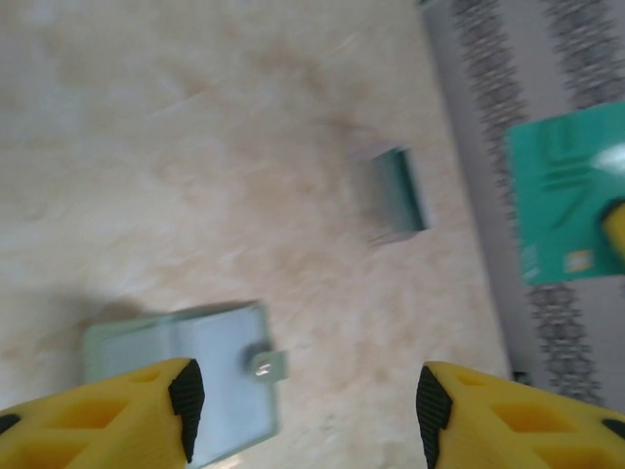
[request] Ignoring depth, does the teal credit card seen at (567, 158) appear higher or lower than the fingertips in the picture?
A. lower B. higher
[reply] B
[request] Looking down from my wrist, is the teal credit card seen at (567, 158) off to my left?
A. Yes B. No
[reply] B
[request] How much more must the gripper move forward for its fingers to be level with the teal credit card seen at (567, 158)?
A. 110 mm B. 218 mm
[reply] A
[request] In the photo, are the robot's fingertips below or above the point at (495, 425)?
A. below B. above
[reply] B
